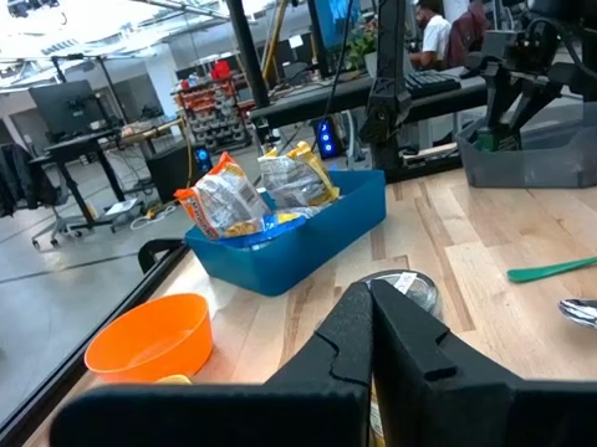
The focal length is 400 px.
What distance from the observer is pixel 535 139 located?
2.034ft

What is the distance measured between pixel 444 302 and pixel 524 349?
0.092 m

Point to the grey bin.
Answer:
[539,142]

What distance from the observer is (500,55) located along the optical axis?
1.702ft

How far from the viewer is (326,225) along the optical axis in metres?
0.512

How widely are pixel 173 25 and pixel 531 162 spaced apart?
492.7cm

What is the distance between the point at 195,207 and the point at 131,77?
192.15 inches

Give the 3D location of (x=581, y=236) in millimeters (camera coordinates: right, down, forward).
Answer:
(299, 14, 401)

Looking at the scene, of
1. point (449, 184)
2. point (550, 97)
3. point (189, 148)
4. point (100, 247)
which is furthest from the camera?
point (189, 148)

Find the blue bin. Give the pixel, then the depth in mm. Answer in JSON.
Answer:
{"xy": [289, 242], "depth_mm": 475}

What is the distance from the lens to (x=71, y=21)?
452.1 centimetres

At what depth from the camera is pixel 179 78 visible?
4.805 m

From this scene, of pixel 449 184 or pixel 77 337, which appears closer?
pixel 449 184

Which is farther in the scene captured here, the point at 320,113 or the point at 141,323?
the point at 320,113

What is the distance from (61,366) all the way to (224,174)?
0.995 feet

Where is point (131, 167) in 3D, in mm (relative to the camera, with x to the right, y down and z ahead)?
(-1917, -652, 4797)

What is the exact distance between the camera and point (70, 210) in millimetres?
4895

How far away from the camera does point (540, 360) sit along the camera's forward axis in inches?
10.91

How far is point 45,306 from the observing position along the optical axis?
9.950 ft
